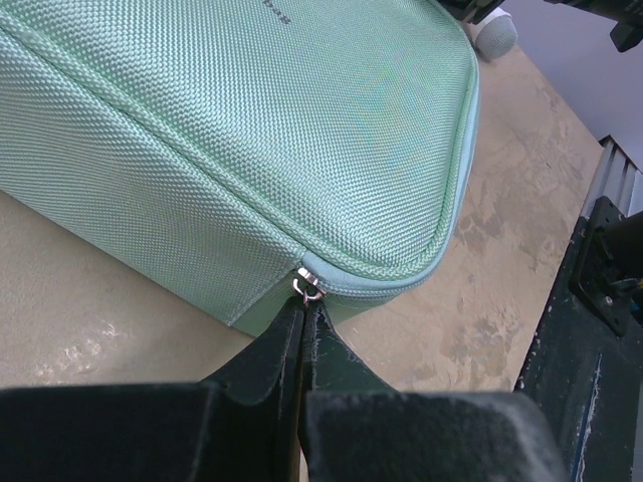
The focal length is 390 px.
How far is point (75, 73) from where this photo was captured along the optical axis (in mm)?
112

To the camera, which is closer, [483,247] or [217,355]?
[217,355]

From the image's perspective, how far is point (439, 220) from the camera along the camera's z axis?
16.0cm

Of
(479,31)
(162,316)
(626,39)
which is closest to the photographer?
(162,316)

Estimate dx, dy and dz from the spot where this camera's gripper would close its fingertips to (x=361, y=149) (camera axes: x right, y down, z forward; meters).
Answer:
(0.021, -0.061, 0.004)

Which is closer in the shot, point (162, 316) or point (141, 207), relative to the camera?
point (141, 207)

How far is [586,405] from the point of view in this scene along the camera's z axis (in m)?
0.30

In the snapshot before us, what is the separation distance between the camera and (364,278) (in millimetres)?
132

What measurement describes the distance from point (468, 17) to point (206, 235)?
246 mm

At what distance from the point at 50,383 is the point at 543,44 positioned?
2.352ft

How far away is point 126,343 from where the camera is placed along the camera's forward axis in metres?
0.17

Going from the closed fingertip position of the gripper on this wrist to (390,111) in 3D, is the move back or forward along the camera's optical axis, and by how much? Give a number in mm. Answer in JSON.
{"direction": "forward", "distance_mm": 26}

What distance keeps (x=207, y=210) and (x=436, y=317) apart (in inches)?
7.47

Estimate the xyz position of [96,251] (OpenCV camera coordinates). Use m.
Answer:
(-0.105, 0.003, 0.177)

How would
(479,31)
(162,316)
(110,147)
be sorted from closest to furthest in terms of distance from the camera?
(110,147) → (162,316) → (479,31)

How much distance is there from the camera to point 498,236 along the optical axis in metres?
0.35

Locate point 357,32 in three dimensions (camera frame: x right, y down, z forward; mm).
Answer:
(14, -105, 192)

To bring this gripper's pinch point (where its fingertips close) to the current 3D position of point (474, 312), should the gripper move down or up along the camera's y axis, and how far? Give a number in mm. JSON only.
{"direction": "down", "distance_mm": 26}

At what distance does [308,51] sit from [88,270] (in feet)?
0.44

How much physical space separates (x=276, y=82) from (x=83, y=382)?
13.9 cm

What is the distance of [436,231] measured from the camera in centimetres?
15.5

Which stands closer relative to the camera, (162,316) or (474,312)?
(162,316)

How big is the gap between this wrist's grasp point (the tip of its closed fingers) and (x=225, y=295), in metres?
0.04

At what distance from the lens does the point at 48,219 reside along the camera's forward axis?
6.78 inches

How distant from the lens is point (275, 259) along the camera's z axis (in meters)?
0.13

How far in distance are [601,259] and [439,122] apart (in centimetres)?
32.2

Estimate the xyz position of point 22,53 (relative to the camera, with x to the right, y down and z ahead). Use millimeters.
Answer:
(-86, -54, 109)
